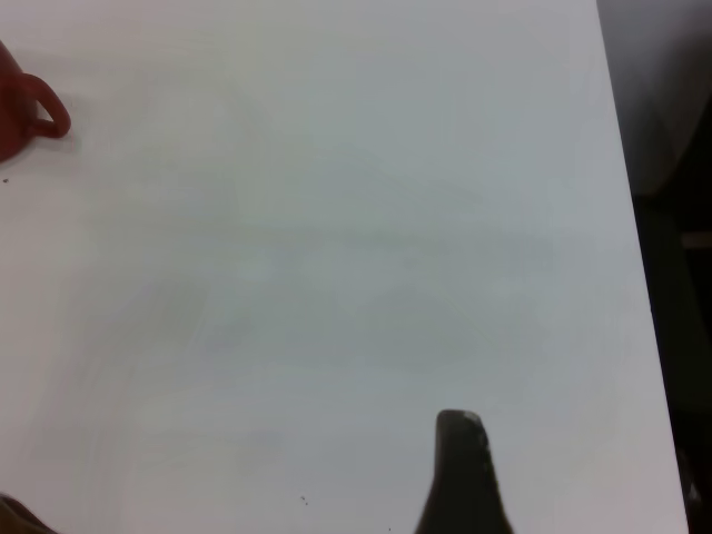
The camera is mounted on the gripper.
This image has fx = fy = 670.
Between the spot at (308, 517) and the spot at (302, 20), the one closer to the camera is the spot at (308, 517).
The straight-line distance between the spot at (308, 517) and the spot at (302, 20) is 46.7 cm.
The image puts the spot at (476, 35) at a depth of 66.9 cm.
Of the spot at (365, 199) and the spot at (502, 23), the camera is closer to the spot at (365, 199).
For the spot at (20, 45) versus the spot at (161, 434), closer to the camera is the spot at (161, 434).
